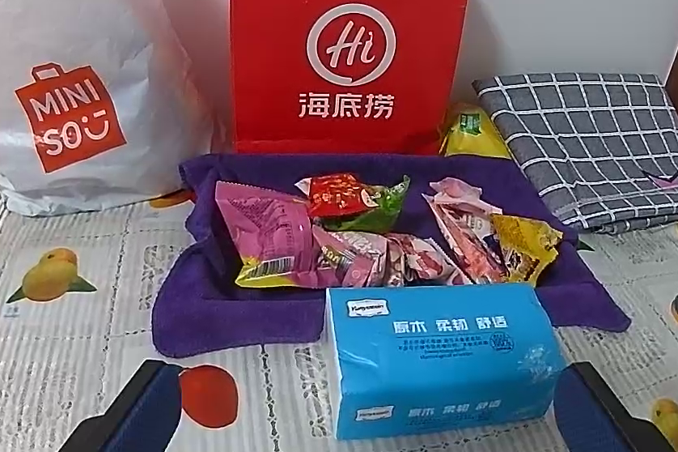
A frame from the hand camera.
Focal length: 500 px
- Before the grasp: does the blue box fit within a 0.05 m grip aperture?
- No
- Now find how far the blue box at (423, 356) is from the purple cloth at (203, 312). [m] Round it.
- 0.16 m
